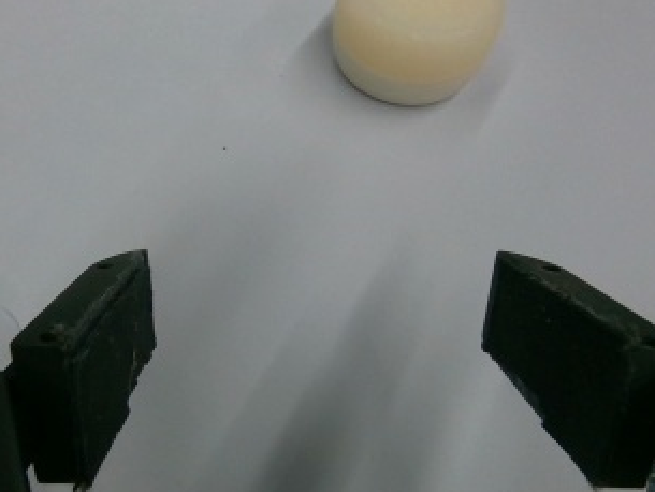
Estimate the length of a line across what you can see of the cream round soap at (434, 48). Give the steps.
Physical span ≈ 6.1 cm
Edges: (333, 48), (490, 48)
Span in the image = 490 - 333 = 157 px
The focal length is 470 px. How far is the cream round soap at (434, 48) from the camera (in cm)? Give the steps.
Depth = focal length · physical span / span in the image = 470 · 6.1 / 157 = 18.3 cm
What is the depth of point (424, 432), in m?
0.147
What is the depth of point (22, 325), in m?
0.162
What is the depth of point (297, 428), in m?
0.148
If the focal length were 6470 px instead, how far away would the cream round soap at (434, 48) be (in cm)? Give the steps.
Depth = focal length · physical span / span in the image = 6470 · 6.1 / 157 = 251.4 cm
